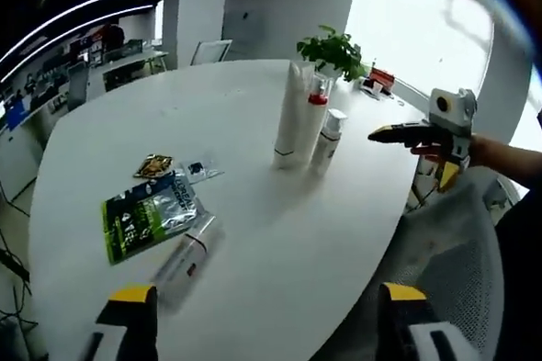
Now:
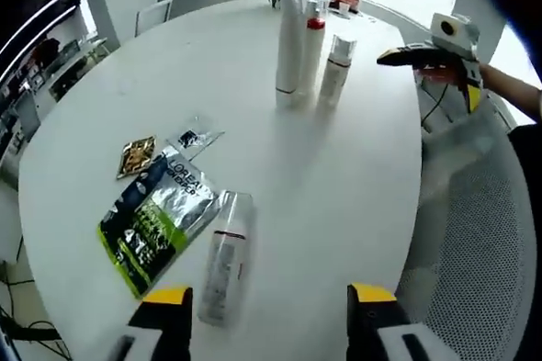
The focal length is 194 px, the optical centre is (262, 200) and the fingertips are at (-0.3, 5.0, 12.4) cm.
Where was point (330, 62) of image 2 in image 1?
[321, 135]
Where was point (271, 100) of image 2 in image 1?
[270, 158]
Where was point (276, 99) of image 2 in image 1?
[273, 158]
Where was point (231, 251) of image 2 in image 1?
[190, 250]
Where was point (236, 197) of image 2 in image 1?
[212, 219]
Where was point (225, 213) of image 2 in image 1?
[199, 226]
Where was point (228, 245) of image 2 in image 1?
[192, 247]
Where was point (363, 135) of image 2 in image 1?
[339, 203]
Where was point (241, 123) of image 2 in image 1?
[239, 169]
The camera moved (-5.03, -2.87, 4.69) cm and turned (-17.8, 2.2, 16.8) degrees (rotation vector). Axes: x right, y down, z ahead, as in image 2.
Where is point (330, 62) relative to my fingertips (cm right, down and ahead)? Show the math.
Same point in image 1: (321, 135)
Lens distortion: too large to triangulate
Estimated depth ≈ 19.4 cm
Right of the camera ≈ 8.7 cm
Down from the camera ≈ -17.8 cm
From the fingertips = (right, down, depth) - fingertips = (8.7, -17.8, 19.4) - (-0.3, 5.0, 12.4) = (9.0, -22.8, 7.0) cm
Would closing now pinch that exact spot? no
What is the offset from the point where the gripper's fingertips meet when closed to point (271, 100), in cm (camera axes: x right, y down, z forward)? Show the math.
Same point in image 1: (270, 158)
Lens distortion: small
Corrected for the turn = (270, 158) rotated by (17.8, -2.2, -16.8) degrees = (239, 89)
Disparity in x = 239 - 271 = -32 px
Pixels from centre = 239 - 262 = -23 px
Depth = (focal length * move right - pixels from centre * move ahead) / disparity = (194 * (-5.03) - (-23) * 4.69) / (-32) = (-975.82 - (-107.87)) / (-32) = -867.95 / (-32) = 27.1 cm
Right of the camera ≈ 1.3 cm
Down from the camera ≈ -15.4 cm
From the fingertips = (right, down, depth) - fingertips = (1.3, -15.4, 27.1) - (-0.3, 5.0, 12.4) = (1.6, -20.4, 14.7) cm
Would closing now pinch that exact spot? no
